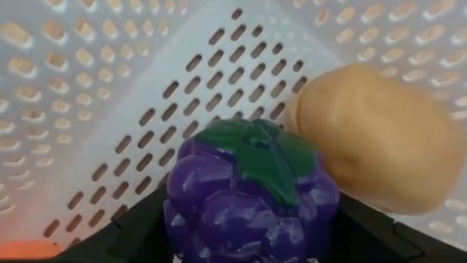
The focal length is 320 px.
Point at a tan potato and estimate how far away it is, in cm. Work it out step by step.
Pixel: (382, 148)
Endpoints: (294, 100), (458, 176)
Size in pixels = √((458 − 294)² + (176 − 100)²) = 181 px
Actual size ≈ 5.7 cm
Depth = focal length × actual size ÷ size in pixels = 320 × 5.7 ÷ 181 = 10.1 cm
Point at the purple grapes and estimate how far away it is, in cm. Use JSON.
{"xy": [245, 218], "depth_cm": 6.8}
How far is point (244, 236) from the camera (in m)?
0.067
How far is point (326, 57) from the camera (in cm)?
13.4
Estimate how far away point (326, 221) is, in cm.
7.7
